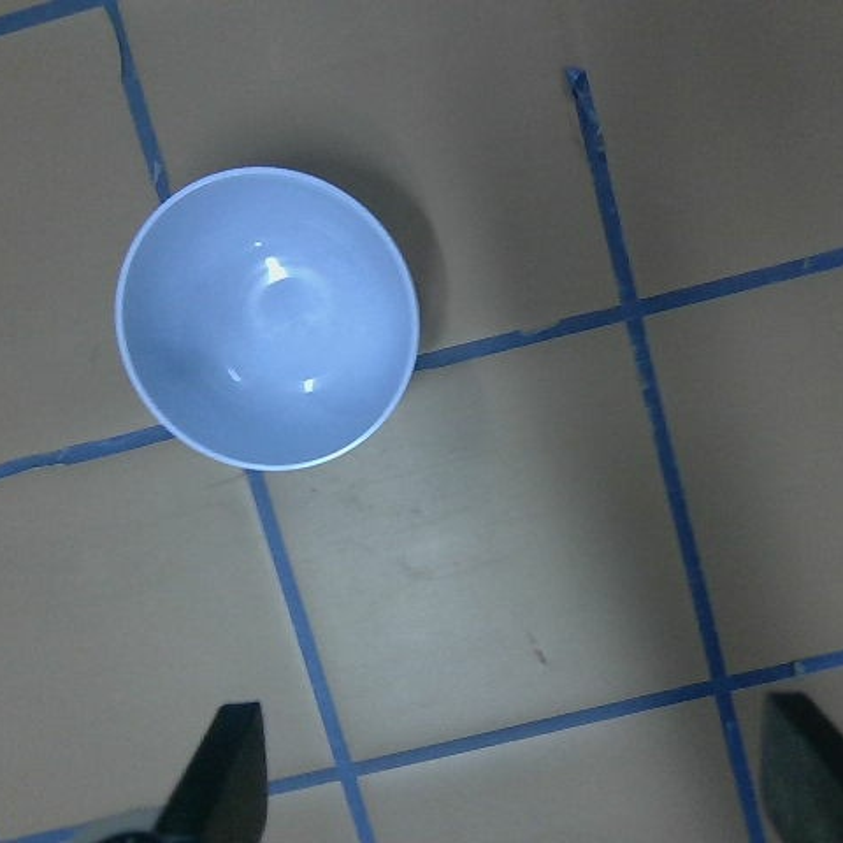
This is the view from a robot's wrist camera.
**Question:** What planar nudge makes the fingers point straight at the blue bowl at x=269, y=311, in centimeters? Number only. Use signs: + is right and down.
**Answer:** [-11.2, -8.9]

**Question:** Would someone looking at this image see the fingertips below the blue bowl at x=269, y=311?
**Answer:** yes

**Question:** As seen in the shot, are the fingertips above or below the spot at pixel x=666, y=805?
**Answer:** above

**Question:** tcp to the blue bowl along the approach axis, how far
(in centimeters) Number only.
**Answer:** 31.4

